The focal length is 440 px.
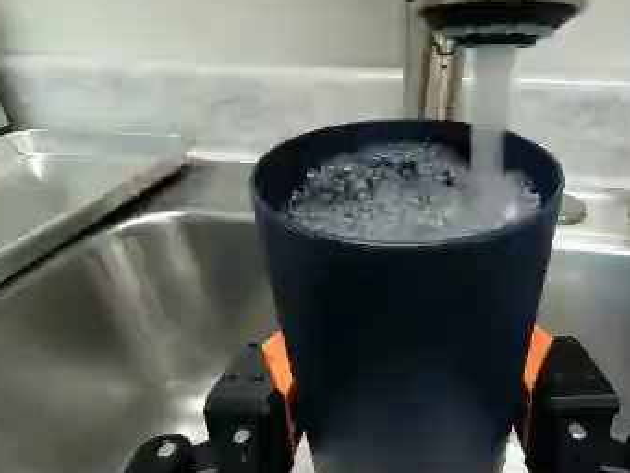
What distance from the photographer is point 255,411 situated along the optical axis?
127 millimetres

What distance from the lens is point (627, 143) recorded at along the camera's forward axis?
1.191 ft

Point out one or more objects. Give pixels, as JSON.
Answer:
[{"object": "dark blue cup", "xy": [401, 320]}]

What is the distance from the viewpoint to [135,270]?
0.424 meters

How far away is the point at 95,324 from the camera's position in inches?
16.43

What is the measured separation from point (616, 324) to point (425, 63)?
0.251 metres

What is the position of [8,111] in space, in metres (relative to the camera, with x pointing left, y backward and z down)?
(0.359, -0.609, -0.149)

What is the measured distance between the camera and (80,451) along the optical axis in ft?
1.322

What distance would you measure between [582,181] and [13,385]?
49.5 cm

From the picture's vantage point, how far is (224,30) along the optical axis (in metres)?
0.488

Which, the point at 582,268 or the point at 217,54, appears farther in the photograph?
the point at 217,54

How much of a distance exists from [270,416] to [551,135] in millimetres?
379

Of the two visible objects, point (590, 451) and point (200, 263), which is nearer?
point (590, 451)

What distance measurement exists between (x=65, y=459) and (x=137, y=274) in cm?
15.4

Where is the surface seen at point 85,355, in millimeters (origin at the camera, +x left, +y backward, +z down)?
(188, -415, 101)

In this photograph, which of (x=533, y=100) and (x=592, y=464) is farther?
(x=533, y=100)

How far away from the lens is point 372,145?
0.133 m

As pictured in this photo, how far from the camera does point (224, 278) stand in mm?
435
